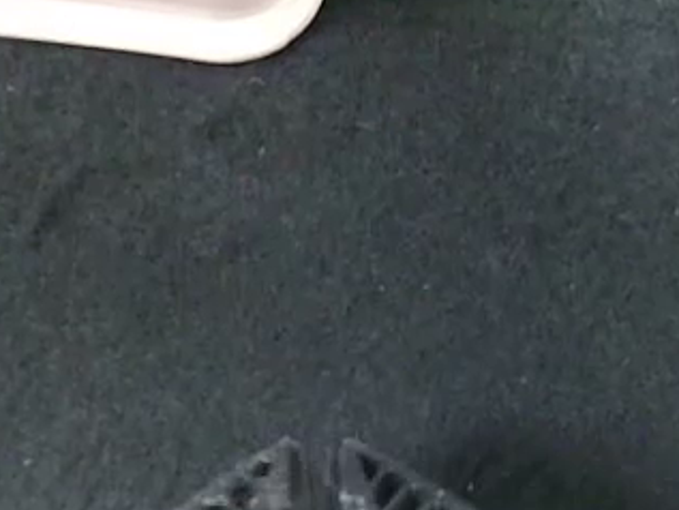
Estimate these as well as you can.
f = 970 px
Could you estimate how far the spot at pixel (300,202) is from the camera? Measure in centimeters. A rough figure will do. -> 17 cm
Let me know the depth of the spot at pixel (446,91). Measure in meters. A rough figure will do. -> 0.17 m
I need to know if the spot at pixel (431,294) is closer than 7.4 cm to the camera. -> no
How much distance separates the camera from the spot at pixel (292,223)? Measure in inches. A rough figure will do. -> 7 in
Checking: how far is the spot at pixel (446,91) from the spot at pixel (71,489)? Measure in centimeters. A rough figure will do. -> 9 cm
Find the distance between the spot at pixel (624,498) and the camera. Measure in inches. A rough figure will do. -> 6 in
